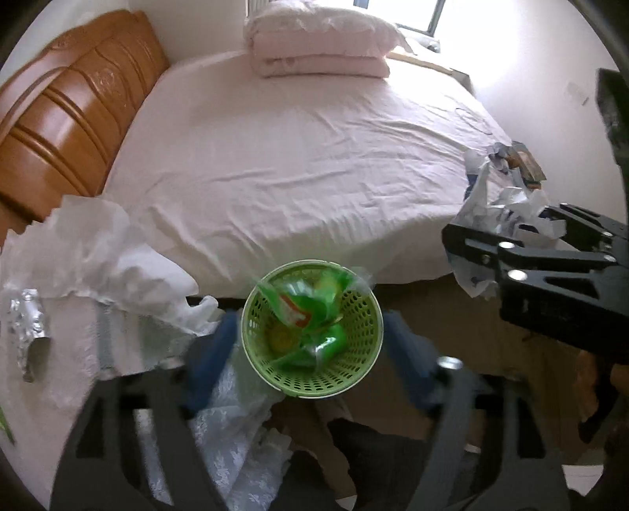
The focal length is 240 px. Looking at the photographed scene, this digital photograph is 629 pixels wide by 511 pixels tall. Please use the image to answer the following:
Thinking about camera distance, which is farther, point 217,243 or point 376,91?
point 376,91

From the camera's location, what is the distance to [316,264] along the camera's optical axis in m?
0.471

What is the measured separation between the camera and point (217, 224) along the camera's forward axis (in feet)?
1.714

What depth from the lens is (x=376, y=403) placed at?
0.822 meters

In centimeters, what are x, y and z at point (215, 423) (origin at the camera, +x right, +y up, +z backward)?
(-14.4, -25.3, -28.3)

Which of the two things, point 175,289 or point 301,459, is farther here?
point 301,459

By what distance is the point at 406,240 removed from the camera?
22.19 inches

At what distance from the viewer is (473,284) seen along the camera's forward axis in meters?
0.147

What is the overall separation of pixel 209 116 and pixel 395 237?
728mm

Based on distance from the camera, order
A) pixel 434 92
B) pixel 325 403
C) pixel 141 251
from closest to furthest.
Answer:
1. pixel 141 251
2. pixel 325 403
3. pixel 434 92

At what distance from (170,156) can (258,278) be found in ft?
1.591

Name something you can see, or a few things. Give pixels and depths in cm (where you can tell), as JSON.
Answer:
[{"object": "crushed silver foil wrapper", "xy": [28, 326]}, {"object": "green snack bag", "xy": [311, 315]}, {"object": "green basket", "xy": [252, 342], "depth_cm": 43.1}, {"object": "lace-covered counter", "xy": [71, 354]}, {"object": "bed", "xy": [299, 157], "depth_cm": 62.9}]

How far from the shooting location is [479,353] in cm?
87.7

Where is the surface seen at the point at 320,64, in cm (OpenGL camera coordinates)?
(4.4, 83.6, -81.3)

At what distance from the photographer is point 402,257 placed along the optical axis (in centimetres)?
59.8

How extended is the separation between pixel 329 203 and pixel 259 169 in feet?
0.688

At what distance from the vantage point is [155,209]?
52.7cm

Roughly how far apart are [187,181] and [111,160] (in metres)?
0.397
